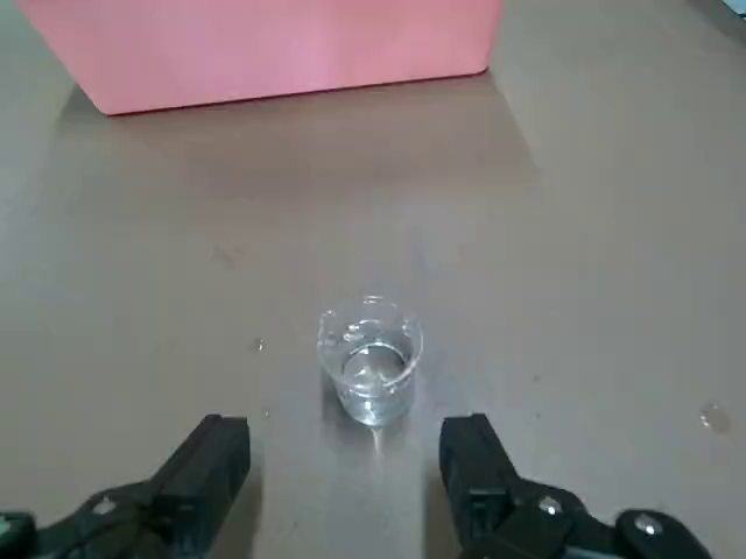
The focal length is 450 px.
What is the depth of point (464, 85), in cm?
33.8
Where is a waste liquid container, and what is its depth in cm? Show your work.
Pixel: (269, 47)
Edges: (57, 57), (488, 57)
Size in the image = 488 − 57 = 431 px
True size ≈ 29.7 cm
Depth = focal length × true size ÷ size in the image = 450 × 29.7 ÷ 431 = 31.0 cm
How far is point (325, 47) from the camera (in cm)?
31.0
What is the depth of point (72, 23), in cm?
27.9
